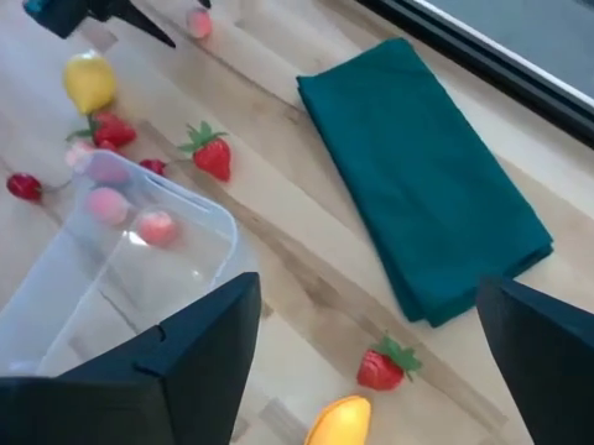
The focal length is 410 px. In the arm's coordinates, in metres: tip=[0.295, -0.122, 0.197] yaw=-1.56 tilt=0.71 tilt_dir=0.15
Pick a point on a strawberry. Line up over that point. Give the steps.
Strawberry: at (389, 362)
Spot straight below the gripper: (391, 337)
Offset right in the image: about -0.002 m
Offset up in the image: about -0.018 m
Image right, in the arm's axes = (cos(yaw), sin(yaw)) = (cos(-1.56), sin(-1.56)) = (0.011, -1.000)
Image up, in the arm's axes = (-sin(yaw), cos(yaw)) = (1.000, 0.011)
Move = offset right * image right + offset up * image up = -0.002 * (0.011, -1.000) + (-0.018) * (1.000, 0.011) = (-0.018, 0.002) m
Goal = tip + move = (0.295, -0.122) + (-0.018, 0.002) = (0.277, -0.120) m
Length of the move = sqrt((-0.018)^2 + 0.002^2) = 0.018 m
Lined up already (within 0.02 m)? 0.018 < 0.02, so yes
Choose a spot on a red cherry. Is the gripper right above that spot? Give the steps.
Red cherry: at (24, 186)
Spot straight below the gripper: (391, 337)
Offset right in the image: about -0.315 m
Offset up in the image: about 0.128 m
Image right, in the arm's axes = (cos(yaw), sin(yaw)) = (cos(-1.56), sin(-1.56)) = (0.011, -1.000)
Image up, in the arm's axes = (-sin(yaw), cos(yaw)) = (1.000, 0.011)
Move = offset right * image right + offset up * image up = -0.315 * (0.011, -1.000) + 0.128 * (1.000, 0.011) = (0.125, 0.316) m
Goal = tip + move = (0.295, -0.122) + (0.125, 0.316) = (0.420, 0.194) m
Length of the move = sqrt(0.125^2 + 0.316^2) = 0.340 m
Lined up (within 0.02 m)? 0.340 >= 0.02, so no
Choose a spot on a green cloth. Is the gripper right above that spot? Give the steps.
Green cloth: at (458, 233)
Spot straight below the gripper: (391, 337)
Offset right in the image: about 0.055 m
Offset up in the image: about 0.077 m
Image right, in the arm's axes = (cos(yaw), sin(yaw)) = (cos(-1.56), sin(-1.56)) = (0.011, -1.000)
Image up, in the arm's axes = (-sin(yaw), cos(yaw)) = (1.000, 0.011)
Move = offset right * image right + offset up * image up = 0.055 * (0.011, -1.000) + 0.077 * (1.000, 0.011) = (0.078, -0.054) m
Goal = tip + move = (0.295, -0.122) + (0.078, -0.054) = (0.373, -0.176) m
Length of the move = sqrt(0.078^2 + (-0.054)^2) = 0.095 m
Lined up (within 0.02 m)? 0.095 >= 0.02, so no
